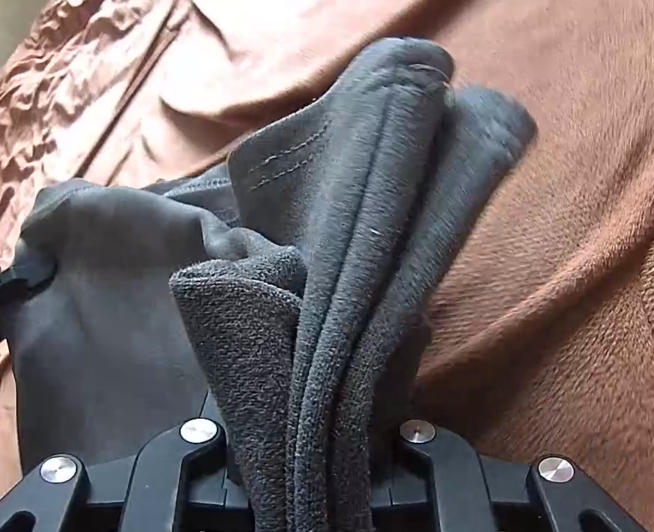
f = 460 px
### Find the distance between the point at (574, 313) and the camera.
About 0.147 metres.

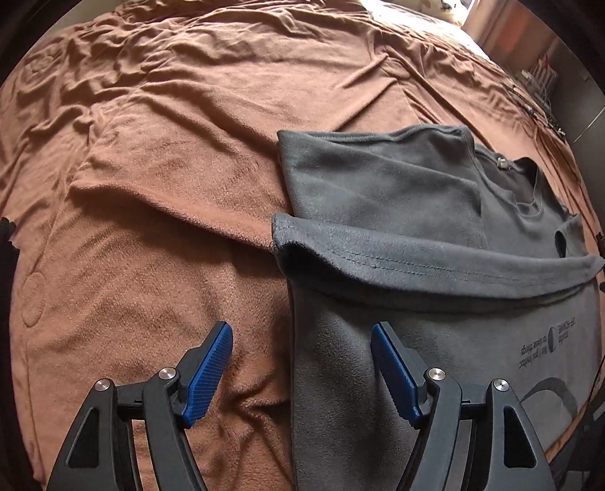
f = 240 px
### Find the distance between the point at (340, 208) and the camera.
About 0.160 metres.

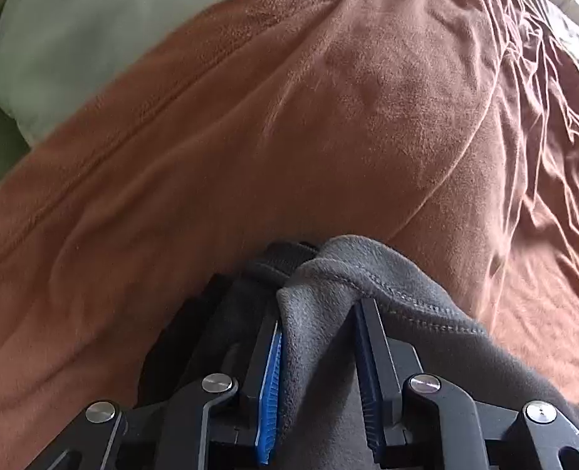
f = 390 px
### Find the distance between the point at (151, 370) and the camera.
About 0.137 metres.

